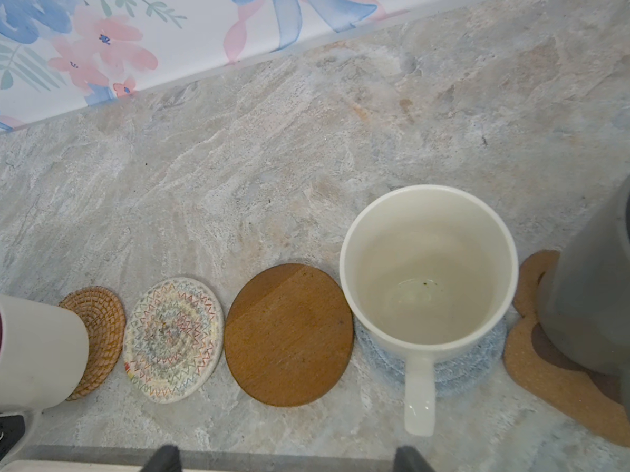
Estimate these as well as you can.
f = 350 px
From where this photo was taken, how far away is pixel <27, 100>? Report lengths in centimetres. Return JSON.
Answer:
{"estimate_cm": 51.1}
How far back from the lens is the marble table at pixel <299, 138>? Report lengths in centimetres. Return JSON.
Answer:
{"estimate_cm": 37.4}
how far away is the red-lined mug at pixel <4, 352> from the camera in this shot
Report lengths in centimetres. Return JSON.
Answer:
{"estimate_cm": 22.4}
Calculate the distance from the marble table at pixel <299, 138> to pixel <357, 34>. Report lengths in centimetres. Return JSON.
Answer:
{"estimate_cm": 13.6}
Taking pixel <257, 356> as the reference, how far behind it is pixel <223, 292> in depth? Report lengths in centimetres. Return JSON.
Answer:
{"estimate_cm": 4.4}
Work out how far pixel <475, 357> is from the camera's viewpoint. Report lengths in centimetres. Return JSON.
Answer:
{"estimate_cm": 24.8}
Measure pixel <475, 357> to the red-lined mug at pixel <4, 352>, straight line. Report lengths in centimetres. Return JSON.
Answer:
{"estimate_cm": 32.6}
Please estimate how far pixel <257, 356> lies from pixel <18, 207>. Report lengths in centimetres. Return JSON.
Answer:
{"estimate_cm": 40.6}
